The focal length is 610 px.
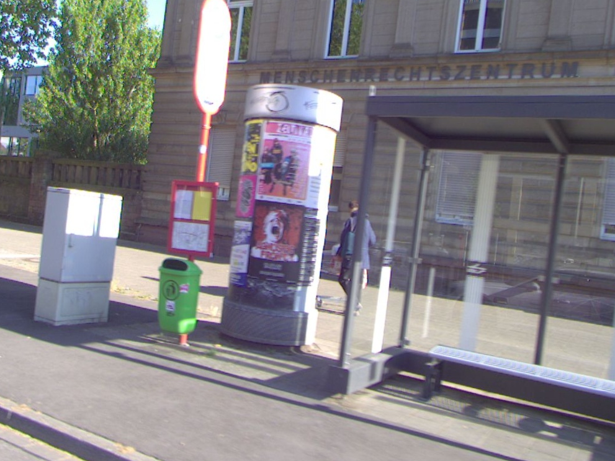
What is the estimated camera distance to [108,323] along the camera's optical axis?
23.1 ft

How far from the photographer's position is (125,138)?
1419 inches

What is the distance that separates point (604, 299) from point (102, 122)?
29.5 metres

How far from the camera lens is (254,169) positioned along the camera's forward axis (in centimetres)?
676

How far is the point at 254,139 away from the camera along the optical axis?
6755 mm

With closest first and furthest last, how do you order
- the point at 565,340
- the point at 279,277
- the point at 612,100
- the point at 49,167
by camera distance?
1. the point at 612,100
2. the point at 279,277
3. the point at 565,340
4. the point at 49,167

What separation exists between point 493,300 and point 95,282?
949cm

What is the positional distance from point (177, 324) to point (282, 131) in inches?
89.7

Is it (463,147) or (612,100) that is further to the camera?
(463,147)

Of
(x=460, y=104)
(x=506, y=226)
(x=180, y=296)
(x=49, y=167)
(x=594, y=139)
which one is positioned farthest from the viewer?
(x=49, y=167)

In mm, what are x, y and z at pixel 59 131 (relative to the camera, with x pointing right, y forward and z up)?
(-14703, 35282, 5626)

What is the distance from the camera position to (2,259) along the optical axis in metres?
11.7

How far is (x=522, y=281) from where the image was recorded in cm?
1357

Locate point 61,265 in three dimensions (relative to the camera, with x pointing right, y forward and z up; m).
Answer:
(-2.67, 6.43, -0.37)

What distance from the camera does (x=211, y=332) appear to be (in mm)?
7310

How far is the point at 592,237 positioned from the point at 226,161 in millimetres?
9703

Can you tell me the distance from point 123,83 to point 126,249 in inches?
898

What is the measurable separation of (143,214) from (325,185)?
1304cm

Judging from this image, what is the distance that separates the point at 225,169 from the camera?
1777cm

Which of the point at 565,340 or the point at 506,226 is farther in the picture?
the point at 506,226

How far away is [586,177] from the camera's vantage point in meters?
13.1

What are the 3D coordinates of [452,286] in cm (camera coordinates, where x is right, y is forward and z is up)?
(329, 1433, -123)

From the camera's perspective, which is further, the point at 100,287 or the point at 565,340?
the point at 565,340
